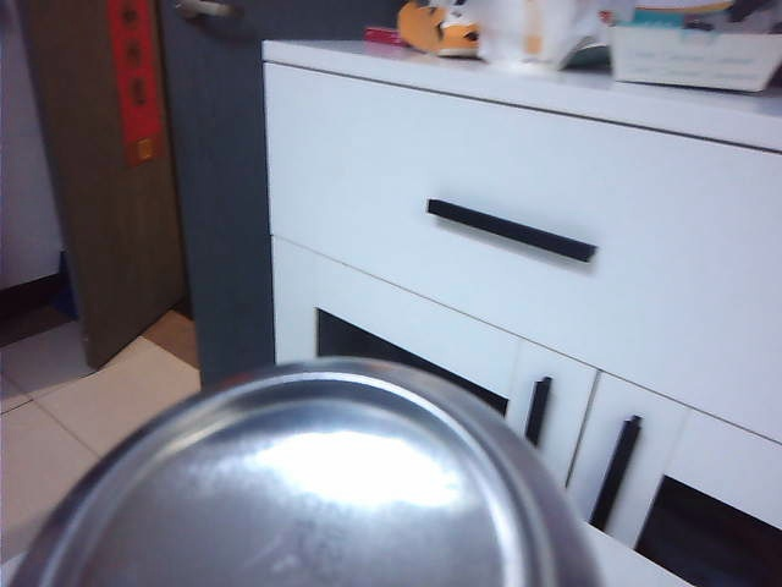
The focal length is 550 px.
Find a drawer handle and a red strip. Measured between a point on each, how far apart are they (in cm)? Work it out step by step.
Drawer handle: pixel (511, 229), depth ≈ 44.2 cm
Red strip: pixel (136, 80), depth ≈ 171.7 cm
Gap across the image ≈ 107.8 cm
Depth gap = 171.7 - 44.2 = 127.5 cm
Distance = sqrt(gap across the image^2 + depth gap^2) = sqrt(107.8^2 + 127.5^2) = 167.0 cm
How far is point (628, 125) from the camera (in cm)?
37.1
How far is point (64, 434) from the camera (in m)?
1.513
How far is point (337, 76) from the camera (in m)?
0.492
